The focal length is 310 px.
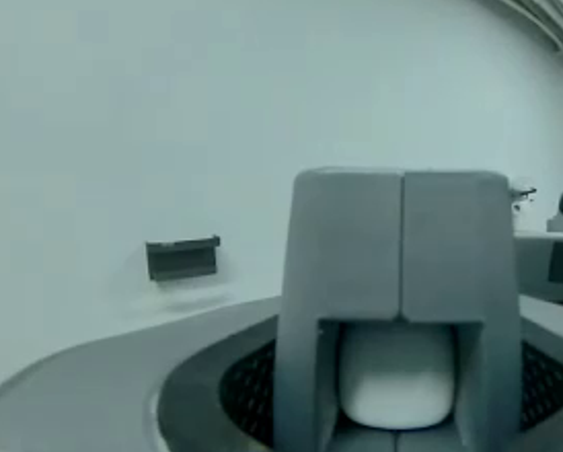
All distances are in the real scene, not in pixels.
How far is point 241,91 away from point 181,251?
480 mm

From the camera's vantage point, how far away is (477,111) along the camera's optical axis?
138.5 centimetres

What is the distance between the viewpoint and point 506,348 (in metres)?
0.061

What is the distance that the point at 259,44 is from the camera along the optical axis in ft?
2.998

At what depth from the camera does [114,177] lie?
0.792m

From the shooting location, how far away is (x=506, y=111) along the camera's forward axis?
1.523 m

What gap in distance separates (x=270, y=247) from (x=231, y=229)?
0.125 metres

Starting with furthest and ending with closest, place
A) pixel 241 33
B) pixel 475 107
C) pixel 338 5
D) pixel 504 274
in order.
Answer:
pixel 475 107
pixel 338 5
pixel 241 33
pixel 504 274

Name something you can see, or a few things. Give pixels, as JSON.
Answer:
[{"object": "toilet brush", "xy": [399, 374]}]

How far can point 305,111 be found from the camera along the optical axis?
984 millimetres

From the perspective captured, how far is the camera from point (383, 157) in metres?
1.109

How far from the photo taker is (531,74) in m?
1.750

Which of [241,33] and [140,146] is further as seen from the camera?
[241,33]

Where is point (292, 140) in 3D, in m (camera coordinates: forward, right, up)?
(0.970, 0.028, 0.265)

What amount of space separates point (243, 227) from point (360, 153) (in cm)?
48.4

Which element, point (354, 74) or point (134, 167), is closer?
point (134, 167)

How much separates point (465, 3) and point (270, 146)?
1.703m

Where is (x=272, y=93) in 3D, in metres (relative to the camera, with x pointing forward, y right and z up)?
(0.938, -0.046, 0.408)
